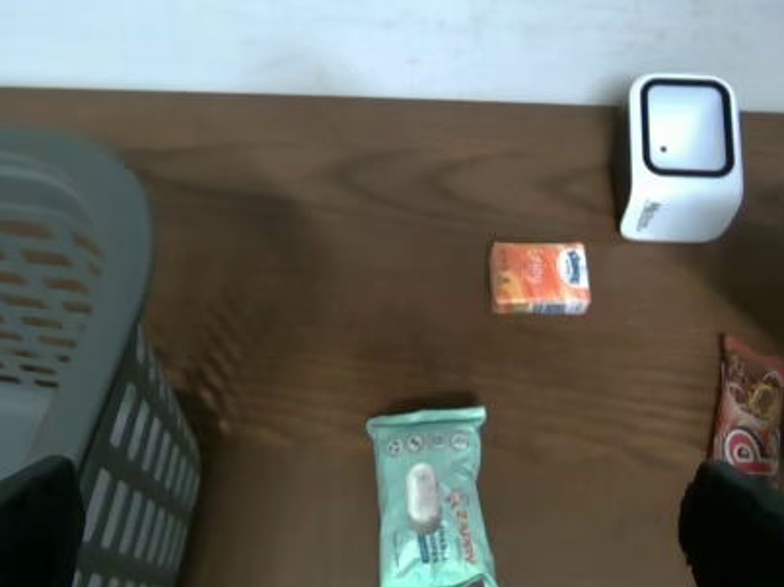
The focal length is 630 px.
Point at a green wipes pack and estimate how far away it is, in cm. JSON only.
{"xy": [427, 442], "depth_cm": 43.2}
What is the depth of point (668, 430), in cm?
46.4
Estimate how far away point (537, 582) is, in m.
0.42
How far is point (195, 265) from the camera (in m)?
0.55
